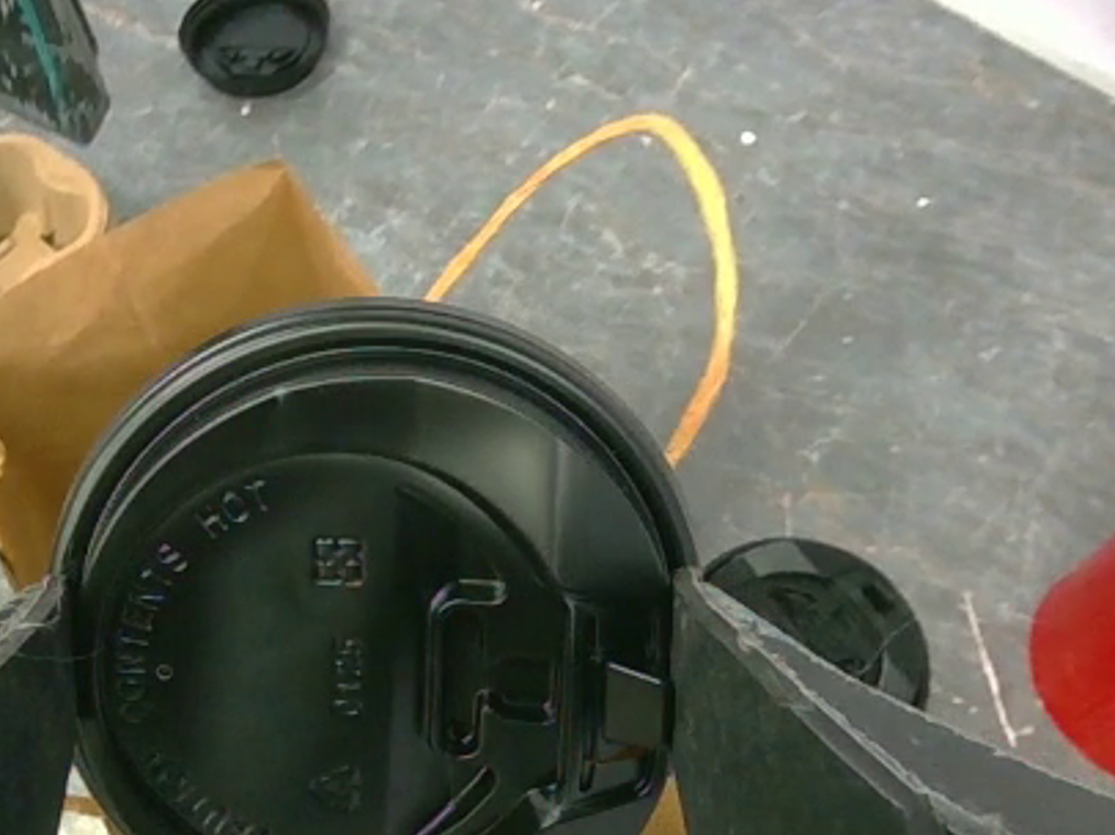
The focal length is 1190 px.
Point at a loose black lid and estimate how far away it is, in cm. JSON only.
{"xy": [254, 34], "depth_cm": 72.2}
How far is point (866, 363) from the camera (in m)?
0.585
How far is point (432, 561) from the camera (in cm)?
14.7
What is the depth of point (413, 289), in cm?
63.4
